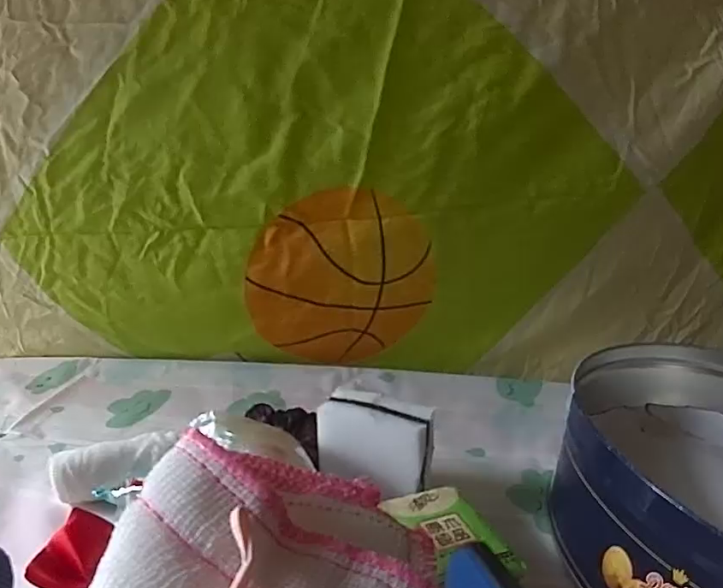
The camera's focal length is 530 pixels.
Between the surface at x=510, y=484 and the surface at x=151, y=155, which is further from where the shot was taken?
The surface at x=151, y=155.
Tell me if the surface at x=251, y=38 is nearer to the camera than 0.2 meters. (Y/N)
N.
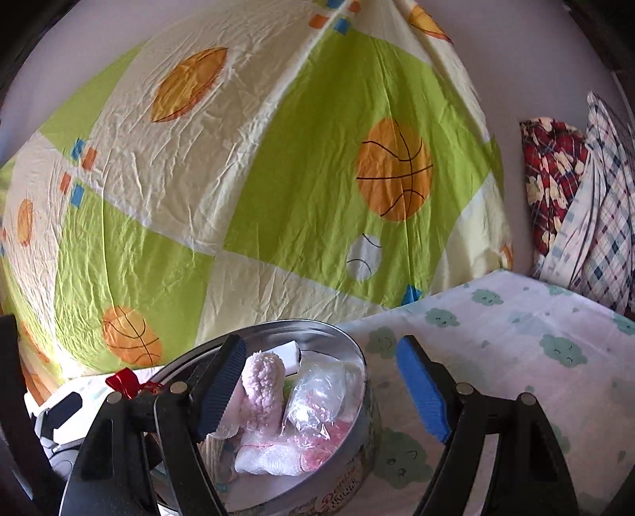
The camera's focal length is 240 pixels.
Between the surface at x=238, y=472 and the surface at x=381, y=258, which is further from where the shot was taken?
The surface at x=381, y=258.
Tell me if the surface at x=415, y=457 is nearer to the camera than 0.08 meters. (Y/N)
N.
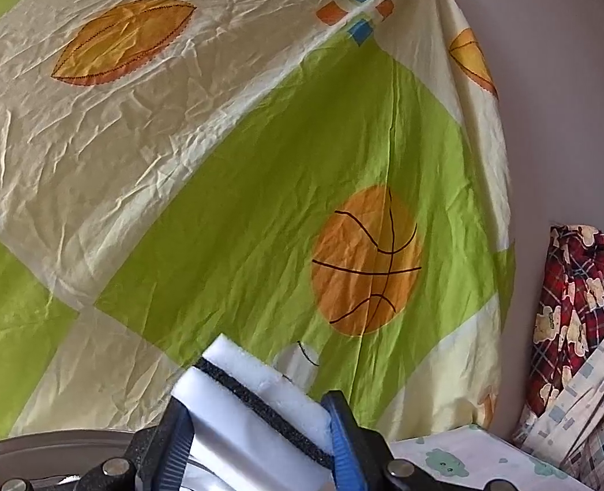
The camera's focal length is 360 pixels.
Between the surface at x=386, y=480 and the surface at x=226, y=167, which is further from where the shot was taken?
The surface at x=226, y=167.
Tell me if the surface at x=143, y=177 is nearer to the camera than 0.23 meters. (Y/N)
N.
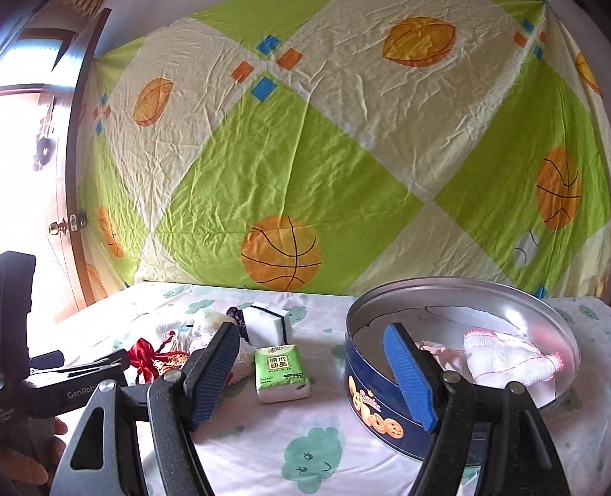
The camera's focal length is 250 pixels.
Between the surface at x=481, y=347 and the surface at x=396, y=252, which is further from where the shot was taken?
The surface at x=396, y=252.
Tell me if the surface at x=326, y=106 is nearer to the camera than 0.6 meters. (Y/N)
Y.
